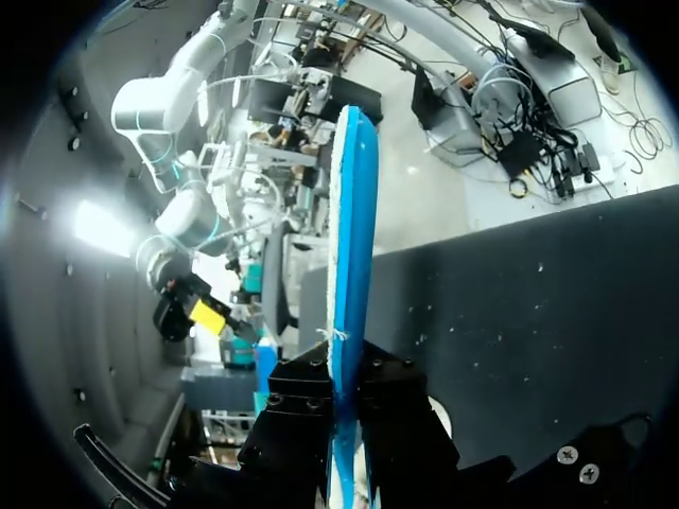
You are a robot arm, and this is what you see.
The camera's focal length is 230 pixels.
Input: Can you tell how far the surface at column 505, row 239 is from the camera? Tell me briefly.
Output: 153 mm, roughly.
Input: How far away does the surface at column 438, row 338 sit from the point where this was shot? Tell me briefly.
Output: 209 mm, roughly.
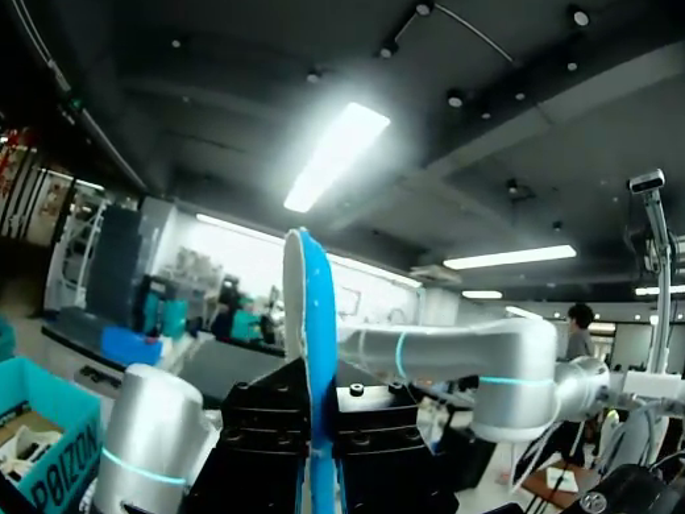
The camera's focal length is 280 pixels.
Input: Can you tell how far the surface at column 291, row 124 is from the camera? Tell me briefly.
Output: 2569 mm, roughly.
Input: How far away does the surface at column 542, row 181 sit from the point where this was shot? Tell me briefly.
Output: 2277 mm, roughly.
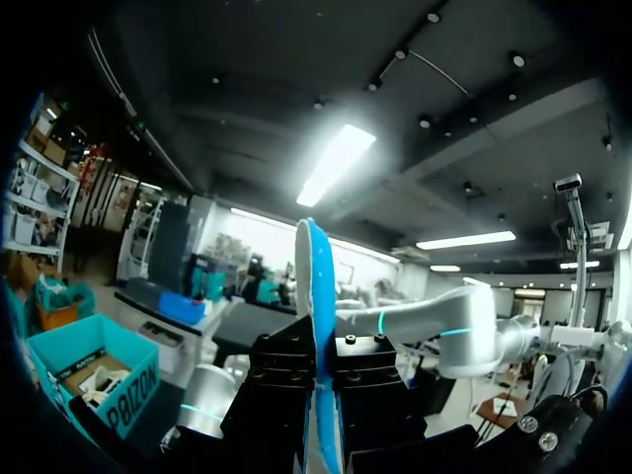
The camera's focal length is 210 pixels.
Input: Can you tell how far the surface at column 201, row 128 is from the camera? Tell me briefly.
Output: 2600 mm, roughly.
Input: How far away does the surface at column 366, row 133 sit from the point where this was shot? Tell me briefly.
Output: 1547 mm, roughly.
